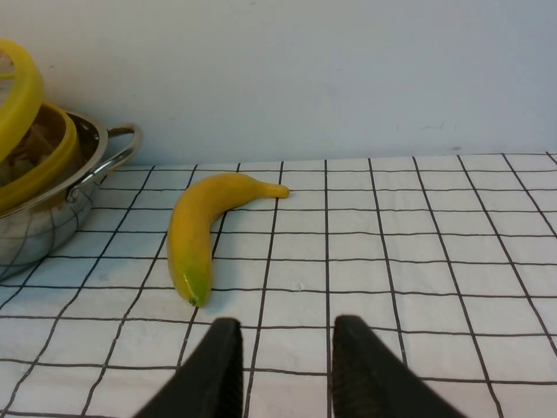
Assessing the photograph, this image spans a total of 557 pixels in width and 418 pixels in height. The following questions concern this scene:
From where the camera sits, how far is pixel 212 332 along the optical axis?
106 mm

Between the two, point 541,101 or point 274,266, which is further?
point 541,101

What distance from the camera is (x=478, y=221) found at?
45.9 centimetres

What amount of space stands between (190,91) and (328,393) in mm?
350

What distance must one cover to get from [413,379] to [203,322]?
0.294 metres

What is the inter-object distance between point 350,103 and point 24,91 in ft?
0.999

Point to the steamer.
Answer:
(59, 137)

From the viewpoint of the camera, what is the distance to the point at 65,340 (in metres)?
0.357

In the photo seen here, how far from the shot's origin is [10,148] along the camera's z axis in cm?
37.1

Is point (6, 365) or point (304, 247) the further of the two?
point (304, 247)

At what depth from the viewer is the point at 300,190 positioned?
0.522 meters

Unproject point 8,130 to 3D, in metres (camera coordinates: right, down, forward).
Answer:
(-0.188, -0.055, 0.367)

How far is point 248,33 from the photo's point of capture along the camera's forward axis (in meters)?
0.508

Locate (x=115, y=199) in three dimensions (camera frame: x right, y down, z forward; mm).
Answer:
(-163, -10, 524)

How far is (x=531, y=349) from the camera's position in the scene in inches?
13.08

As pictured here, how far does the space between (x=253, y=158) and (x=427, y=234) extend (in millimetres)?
221

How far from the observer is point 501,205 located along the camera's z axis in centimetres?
48.0

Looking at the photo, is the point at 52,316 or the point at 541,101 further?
the point at 541,101
